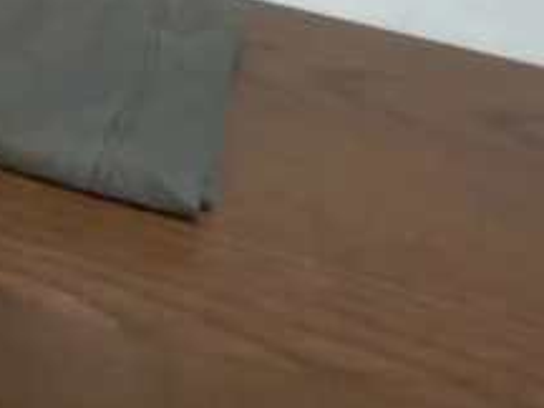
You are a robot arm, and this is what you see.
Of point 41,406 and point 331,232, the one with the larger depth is point 331,232.
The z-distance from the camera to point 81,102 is 39 cm.
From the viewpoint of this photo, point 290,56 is 54 cm away.
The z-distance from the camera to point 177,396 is 30 cm.
